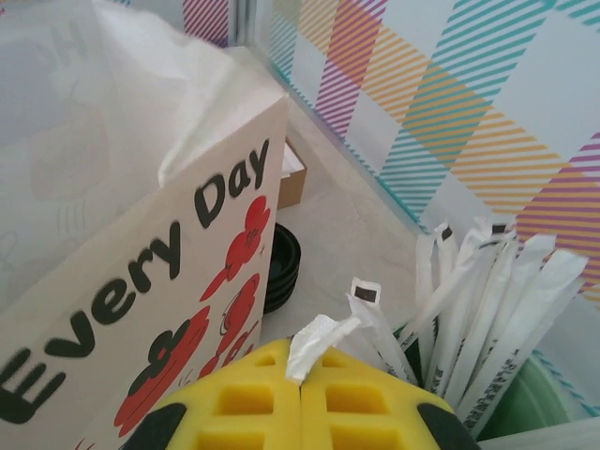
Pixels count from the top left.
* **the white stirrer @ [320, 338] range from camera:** 0.08 meters
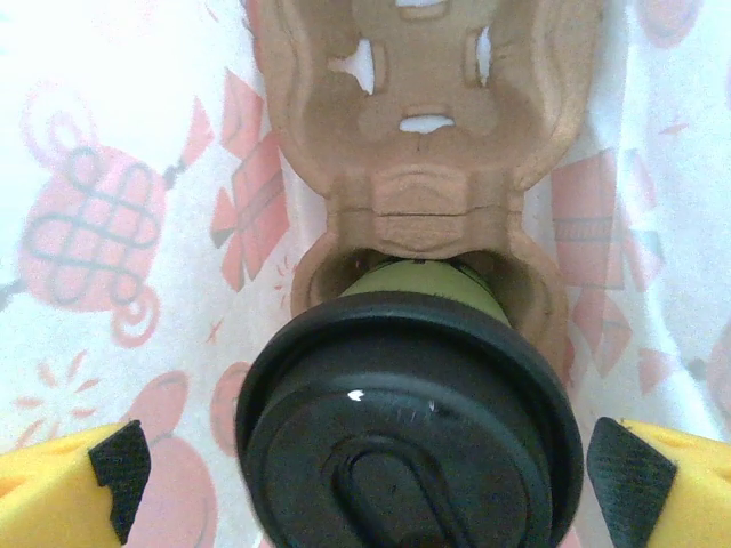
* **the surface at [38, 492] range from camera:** 0.06 meters
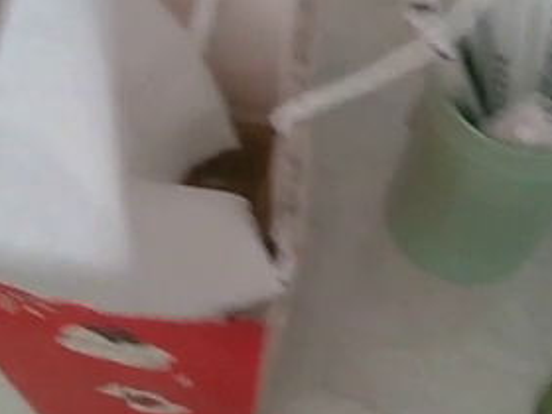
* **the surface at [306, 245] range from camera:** 0.52 meters
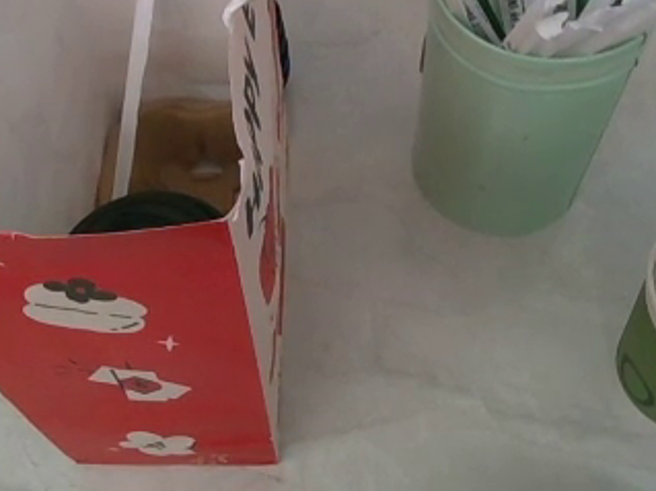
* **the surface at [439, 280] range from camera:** 0.48 meters
